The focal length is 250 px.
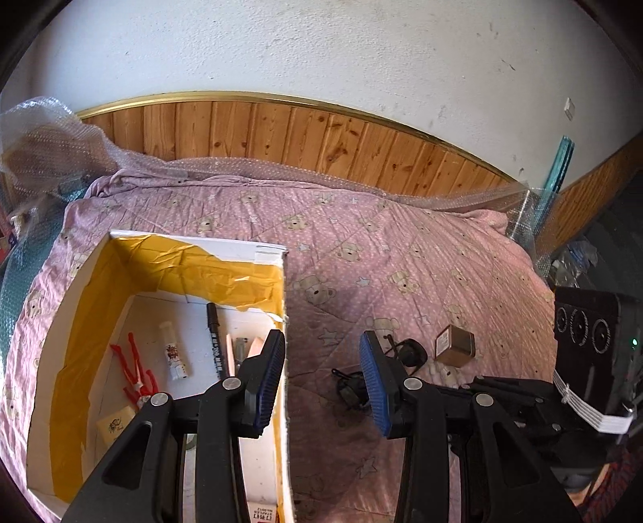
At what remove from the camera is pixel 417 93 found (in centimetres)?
48.0

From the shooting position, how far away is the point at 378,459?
222 mm

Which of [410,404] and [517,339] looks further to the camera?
[517,339]

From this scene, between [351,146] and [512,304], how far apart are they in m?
0.586

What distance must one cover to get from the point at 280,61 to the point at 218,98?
0.532 ft

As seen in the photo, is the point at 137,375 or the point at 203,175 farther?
the point at 203,175

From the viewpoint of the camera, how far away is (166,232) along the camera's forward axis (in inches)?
15.74

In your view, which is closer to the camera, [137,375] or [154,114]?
[137,375]

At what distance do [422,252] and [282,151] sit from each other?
1.373 ft

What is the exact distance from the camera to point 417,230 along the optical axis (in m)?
0.620

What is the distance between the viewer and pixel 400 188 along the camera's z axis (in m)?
0.691

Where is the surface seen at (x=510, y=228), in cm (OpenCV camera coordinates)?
(81.4, -18.9, 82.3)

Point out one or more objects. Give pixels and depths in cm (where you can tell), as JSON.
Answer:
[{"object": "small brown box", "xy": [454, 345], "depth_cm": 31.3}, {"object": "small white tube", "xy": [174, 350], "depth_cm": 24.9}, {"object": "white box", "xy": [283, 362]}, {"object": "black marker", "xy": [215, 338], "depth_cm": 27.5}, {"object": "pink quilt", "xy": [362, 250], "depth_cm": 49.3}]

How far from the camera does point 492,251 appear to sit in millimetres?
664

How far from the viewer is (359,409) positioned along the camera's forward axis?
0.264 meters

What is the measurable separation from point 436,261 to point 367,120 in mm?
385

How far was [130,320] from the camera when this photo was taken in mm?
260

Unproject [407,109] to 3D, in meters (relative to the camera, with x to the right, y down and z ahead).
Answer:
(0.225, -0.427, 0.515)
